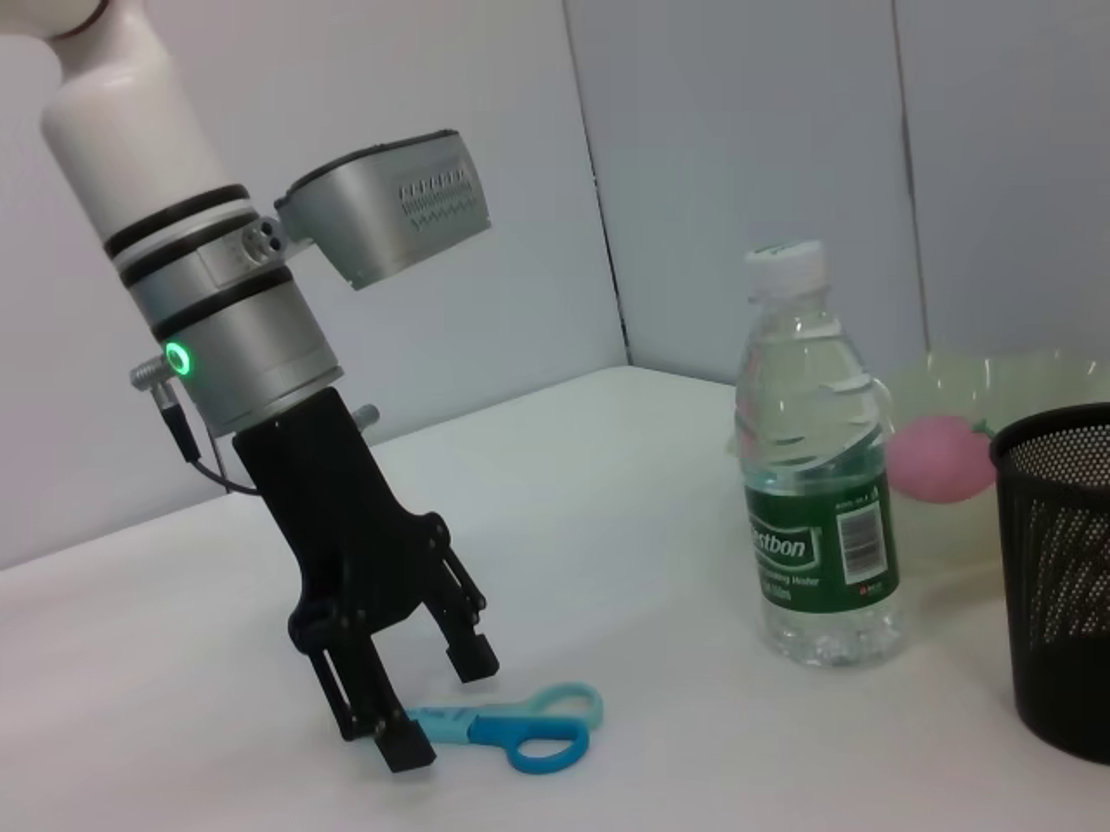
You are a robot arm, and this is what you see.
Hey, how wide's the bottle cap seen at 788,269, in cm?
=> Around 2.8 cm.
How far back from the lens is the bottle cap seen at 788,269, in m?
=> Around 0.413 m.
